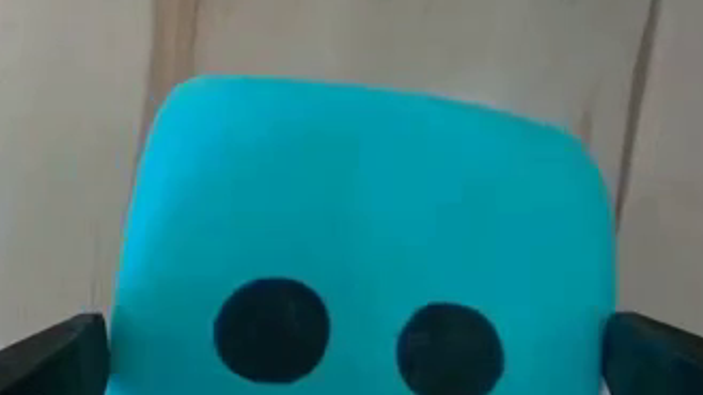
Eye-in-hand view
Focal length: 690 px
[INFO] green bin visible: false
[INFO] the teal die at x=131, y=364 lateral offset from jaws: left: 3.7 cm
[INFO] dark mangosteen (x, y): not visible
